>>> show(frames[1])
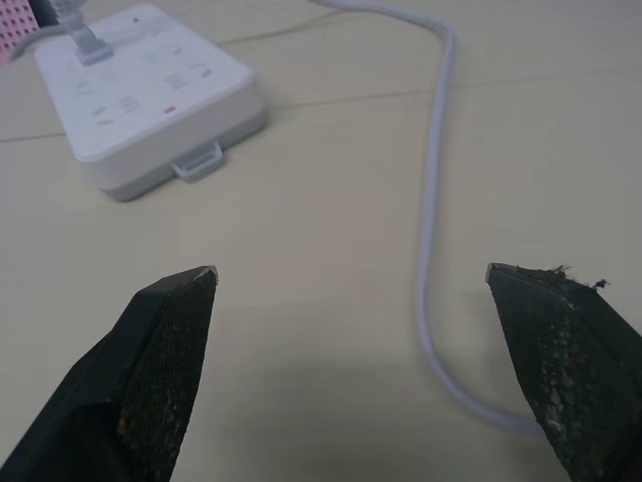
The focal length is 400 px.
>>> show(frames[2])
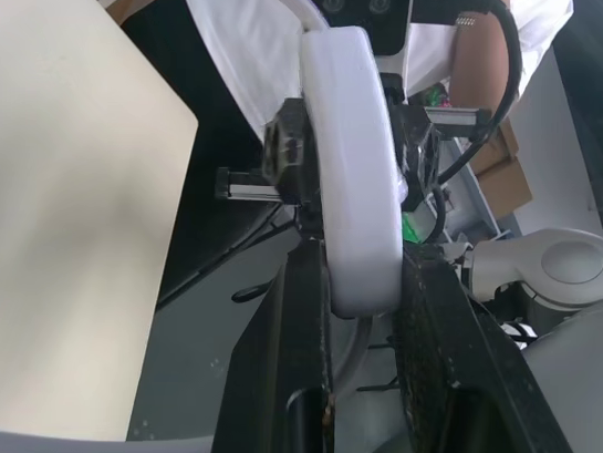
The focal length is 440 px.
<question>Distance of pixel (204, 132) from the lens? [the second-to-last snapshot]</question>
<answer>~18.7cm</answer>
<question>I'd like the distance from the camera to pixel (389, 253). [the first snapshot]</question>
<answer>~13.7cm</answer>
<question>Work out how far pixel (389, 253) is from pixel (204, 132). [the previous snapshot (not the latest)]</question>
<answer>~10.9cm</answer>
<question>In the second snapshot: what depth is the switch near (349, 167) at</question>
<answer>~8.1cm</answer>
